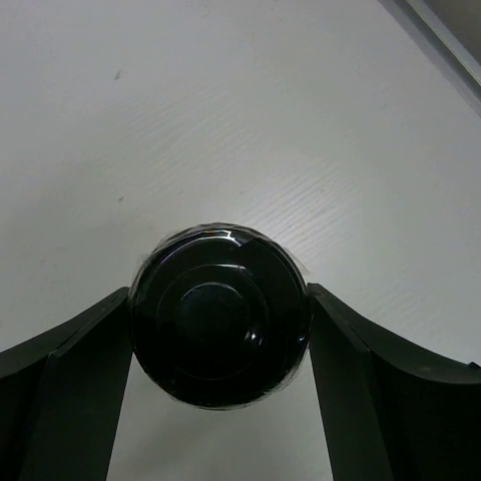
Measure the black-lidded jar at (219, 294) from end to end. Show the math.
Real size ≈ 5.8 cm
Edges: (219, 223), (219, 408)
Size in the image = 408 - 223 = 185 px
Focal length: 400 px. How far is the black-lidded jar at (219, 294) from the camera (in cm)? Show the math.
Distance from the camera = focal length · real size / size in the image = 400 · 5.8 / 185 = 12.5 cm
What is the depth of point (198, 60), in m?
0.276
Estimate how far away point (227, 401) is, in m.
0.121
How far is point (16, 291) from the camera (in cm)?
24.2
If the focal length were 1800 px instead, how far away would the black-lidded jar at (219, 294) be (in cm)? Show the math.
Distance from the camera = focal length · real size / size in the image = 1800 · 5.8 / 185 = 56.4 cm
